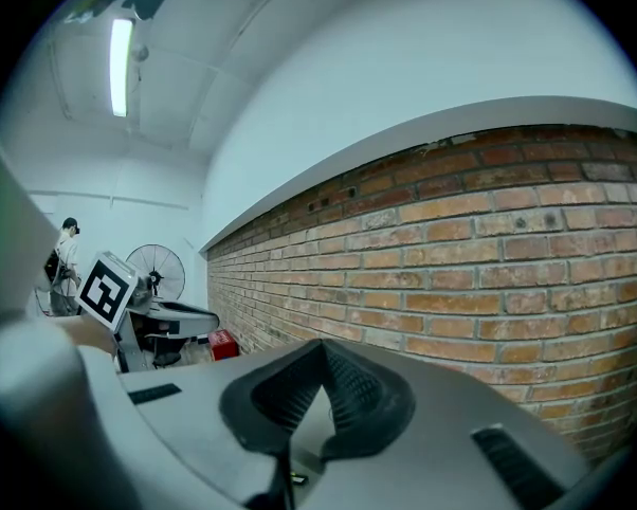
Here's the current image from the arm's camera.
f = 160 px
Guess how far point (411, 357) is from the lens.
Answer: 34 centimeters
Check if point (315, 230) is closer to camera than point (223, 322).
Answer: yep
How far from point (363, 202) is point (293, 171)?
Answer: 25 centimeters
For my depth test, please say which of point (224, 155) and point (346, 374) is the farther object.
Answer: point (224, 155)
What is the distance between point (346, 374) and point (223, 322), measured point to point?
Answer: 174 centimeters
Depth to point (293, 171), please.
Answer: 50 centimeters
